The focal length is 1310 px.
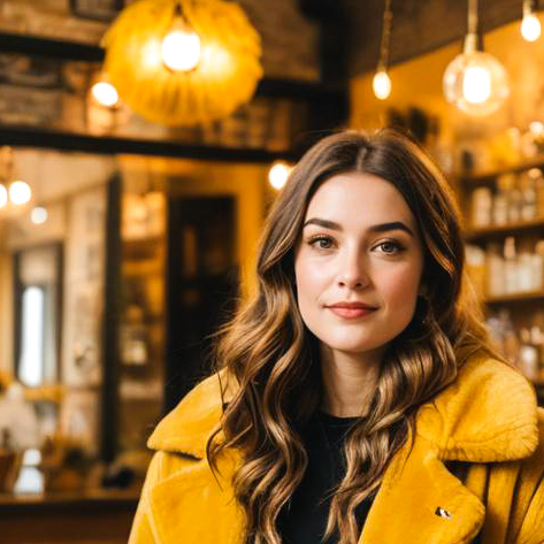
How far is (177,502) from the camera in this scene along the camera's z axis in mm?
1931

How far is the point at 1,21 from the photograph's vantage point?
250 inches

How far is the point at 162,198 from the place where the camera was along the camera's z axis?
7.67 m

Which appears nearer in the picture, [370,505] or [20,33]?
[370,505]

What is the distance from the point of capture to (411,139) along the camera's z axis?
2.00 meters

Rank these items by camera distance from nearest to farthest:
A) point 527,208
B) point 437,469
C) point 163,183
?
point 437,469 → point 527,208 → point 163,183

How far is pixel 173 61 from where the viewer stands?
4383 mm

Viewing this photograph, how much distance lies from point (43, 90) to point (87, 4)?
493 mm

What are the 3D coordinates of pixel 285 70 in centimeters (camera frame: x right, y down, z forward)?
(8, -108, 719)

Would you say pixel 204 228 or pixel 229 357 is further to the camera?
pixel 204 228

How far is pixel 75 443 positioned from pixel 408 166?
5528 mm

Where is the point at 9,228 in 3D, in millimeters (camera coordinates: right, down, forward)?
(-1429, -234, 7268)

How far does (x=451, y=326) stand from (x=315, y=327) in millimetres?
221

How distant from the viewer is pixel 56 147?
647 cm

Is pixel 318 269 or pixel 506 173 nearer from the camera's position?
pixel 318 269

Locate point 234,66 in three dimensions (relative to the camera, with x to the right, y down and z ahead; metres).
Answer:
(-0.13, -0.70, 4.59)

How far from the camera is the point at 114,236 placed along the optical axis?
304 inches

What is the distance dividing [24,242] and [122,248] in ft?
1.89

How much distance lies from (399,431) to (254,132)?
17.5ft

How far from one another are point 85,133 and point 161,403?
5.23ft

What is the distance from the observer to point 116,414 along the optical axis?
732 centimetres

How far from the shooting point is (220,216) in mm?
7630

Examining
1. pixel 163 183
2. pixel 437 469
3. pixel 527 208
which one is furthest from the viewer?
pixel 163 183
